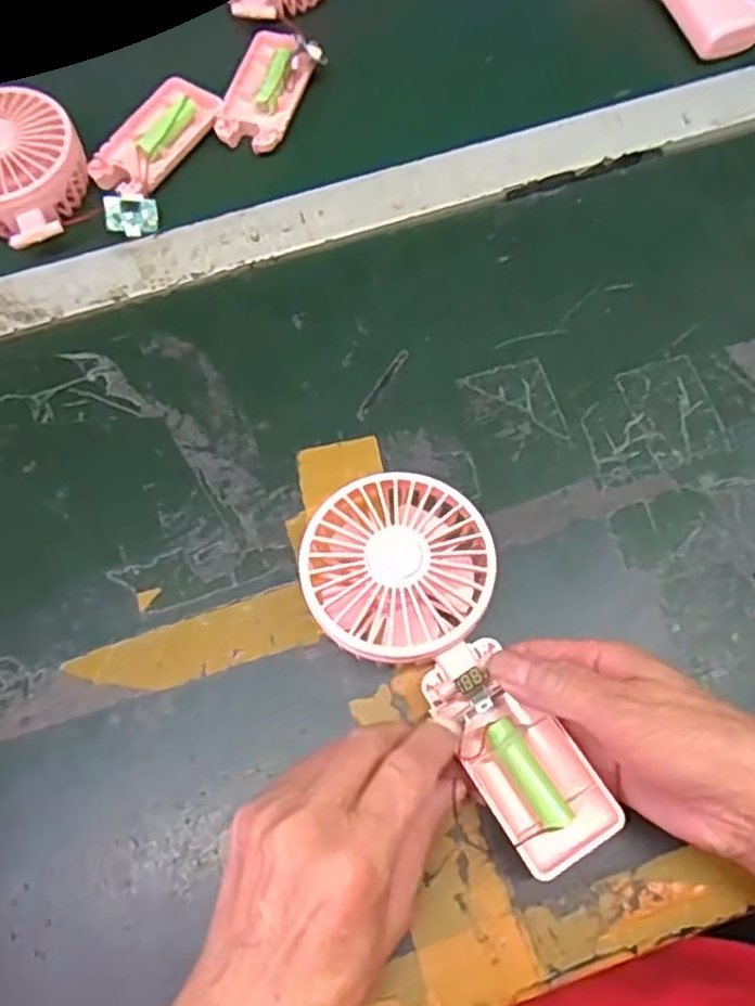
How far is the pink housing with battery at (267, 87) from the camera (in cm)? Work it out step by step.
Edge pixels: (287, 33), (234, 148)
Actual span ≈ 8.3 cm
Apparent span = √((287 − 234)² + (148 − 33)²) = 127 px
Focal length ≈ 720 px
Distance from the camera = focal length × actual span / apparent span = 720 × 8.3 / 127 = 47.1 cm
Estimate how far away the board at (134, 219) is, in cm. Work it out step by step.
Edge pixels: (104, 216), (159, 216)
Actual span ≈ 3.4 cm
Apparent span = 159 − 104 = 55 px
Distance from the camera = focal length × actual span / apparent span = 720 × 3.4 / 55 = 44.5 cm
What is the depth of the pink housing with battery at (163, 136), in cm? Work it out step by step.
Edge pixels: (202, 88), (105, 191)
Actual span ≈ 9.1 cm
Apparent span = √((202 − 105)² + (191 − 88)²) = 141 px
Distance from the camera = focal length × actual span / apparent span = 720 × 9.1 / 141 = 46.5 cm
